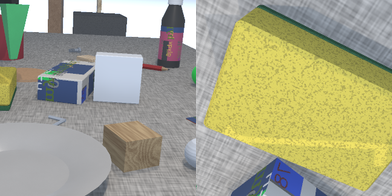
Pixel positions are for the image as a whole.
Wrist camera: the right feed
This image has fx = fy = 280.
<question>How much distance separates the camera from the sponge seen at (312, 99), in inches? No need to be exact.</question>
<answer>5 inches</answer>
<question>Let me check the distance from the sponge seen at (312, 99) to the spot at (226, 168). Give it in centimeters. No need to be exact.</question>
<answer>11 centimeters</answer>
